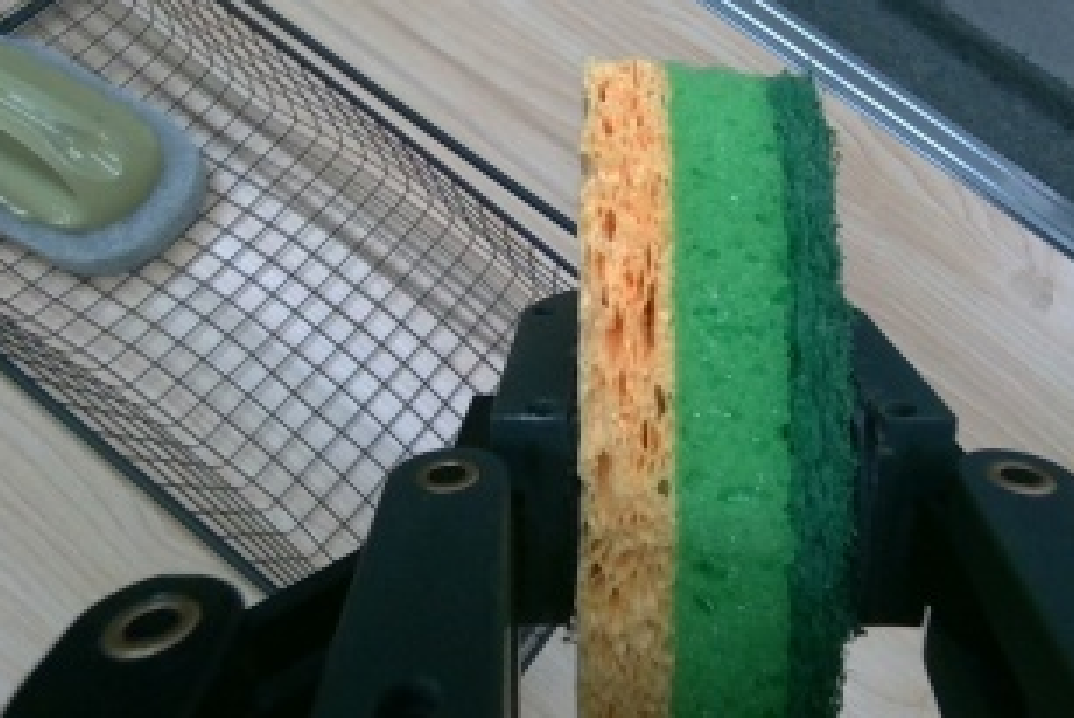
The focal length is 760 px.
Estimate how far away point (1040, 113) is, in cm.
122.0
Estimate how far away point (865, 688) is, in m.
0.314
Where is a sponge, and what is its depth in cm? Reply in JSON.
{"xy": [711, 351], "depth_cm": 7.1}
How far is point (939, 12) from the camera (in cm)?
126.1
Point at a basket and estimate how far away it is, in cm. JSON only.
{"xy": [260, 366], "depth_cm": 32.3}
